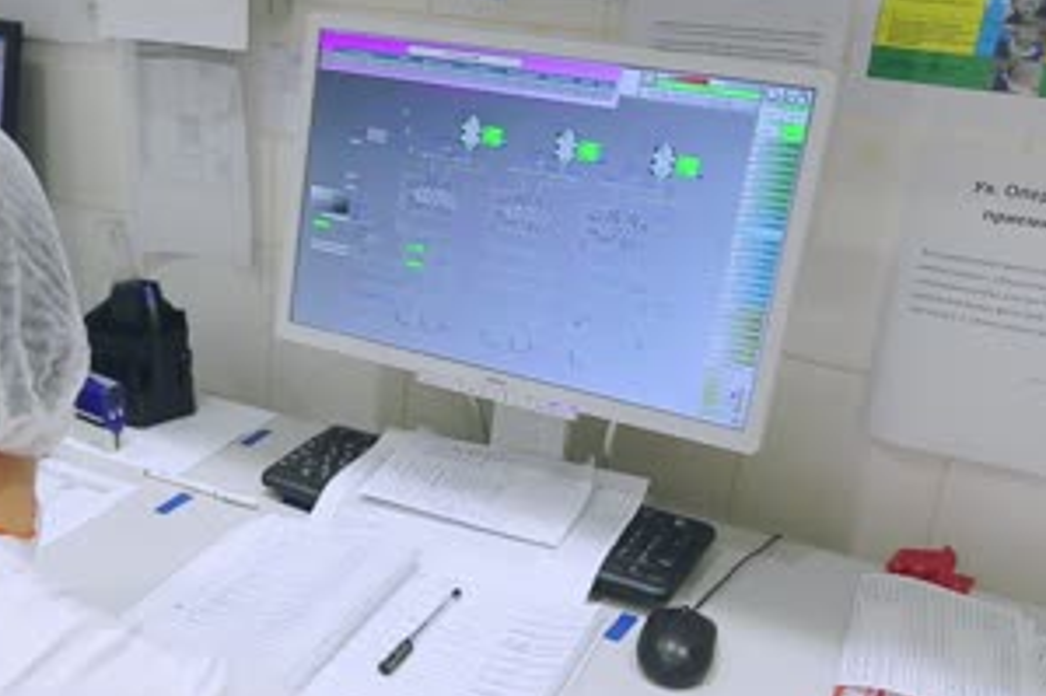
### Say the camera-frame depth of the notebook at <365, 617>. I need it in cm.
168

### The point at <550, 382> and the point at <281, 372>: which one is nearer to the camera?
point at <550, 382>

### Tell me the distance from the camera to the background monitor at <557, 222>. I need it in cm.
173

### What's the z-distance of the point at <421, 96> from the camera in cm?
177

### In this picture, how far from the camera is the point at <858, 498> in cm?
184

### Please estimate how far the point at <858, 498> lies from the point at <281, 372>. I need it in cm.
67

